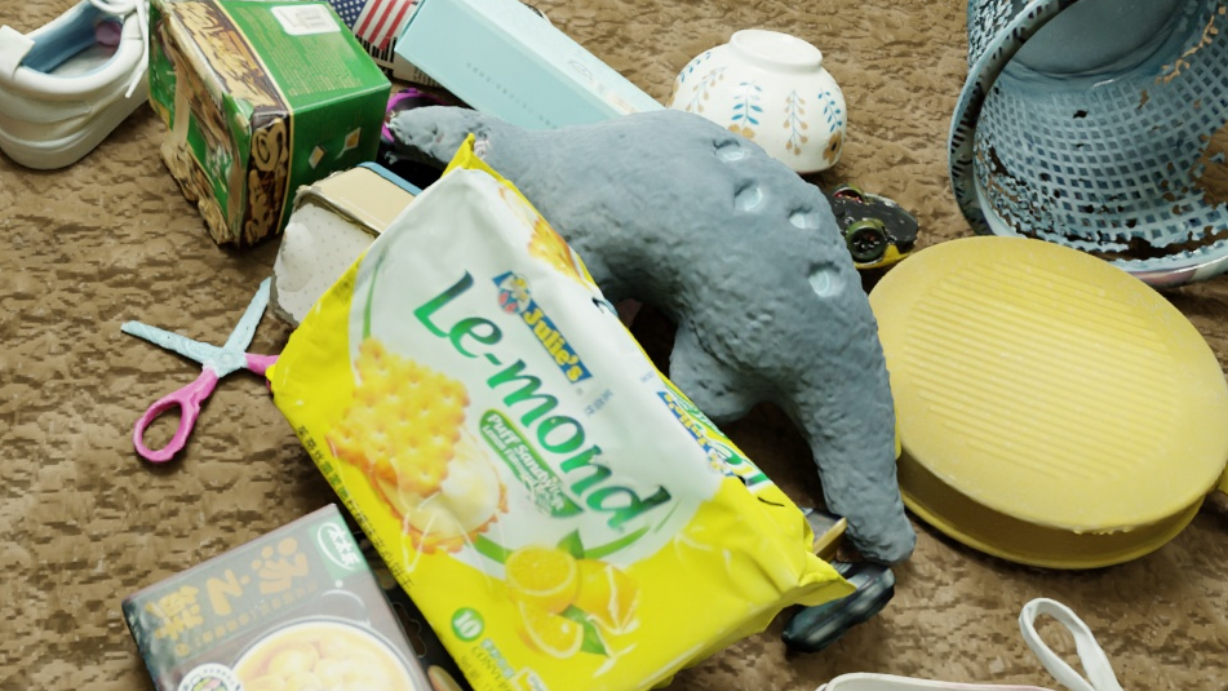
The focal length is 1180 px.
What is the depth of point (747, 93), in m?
0.71
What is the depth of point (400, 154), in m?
0.70
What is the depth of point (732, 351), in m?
0.57
